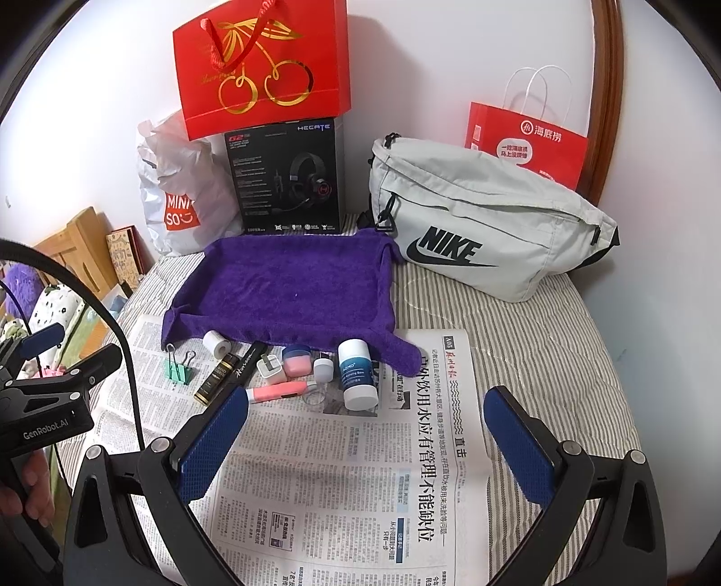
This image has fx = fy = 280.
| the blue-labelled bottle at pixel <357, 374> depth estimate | 28.2 centimetres. |
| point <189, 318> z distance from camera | 33.5 centimetres. |
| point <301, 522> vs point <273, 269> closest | Point <301, 522>. |
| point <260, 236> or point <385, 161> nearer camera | Point <385, 161>. |
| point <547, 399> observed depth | 28.3 centimetres. |
